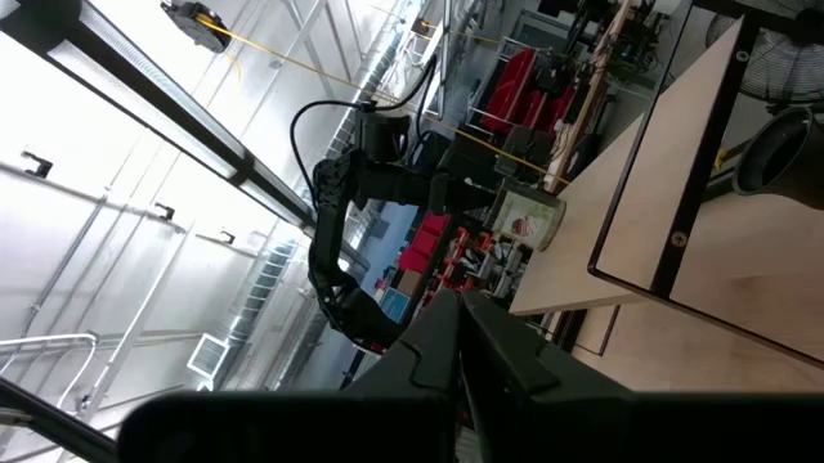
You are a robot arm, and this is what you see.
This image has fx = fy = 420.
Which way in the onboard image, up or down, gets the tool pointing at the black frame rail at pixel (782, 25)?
Move up in the image.

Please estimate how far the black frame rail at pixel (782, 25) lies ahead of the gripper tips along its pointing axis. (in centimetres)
Still 19.9 cm.

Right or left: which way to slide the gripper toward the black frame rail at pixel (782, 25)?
Pretty sure it's right.

